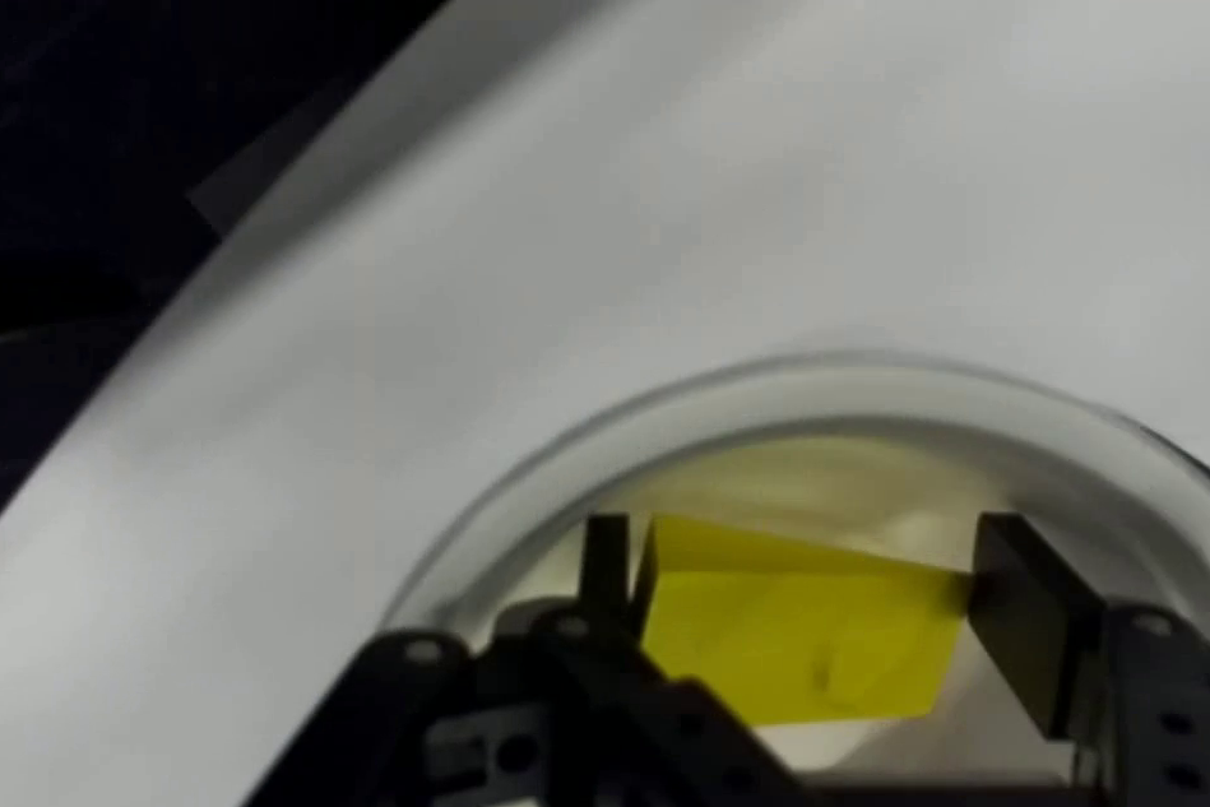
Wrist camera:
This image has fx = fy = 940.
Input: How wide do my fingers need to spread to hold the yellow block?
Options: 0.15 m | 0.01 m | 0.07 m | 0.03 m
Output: 0.03 m
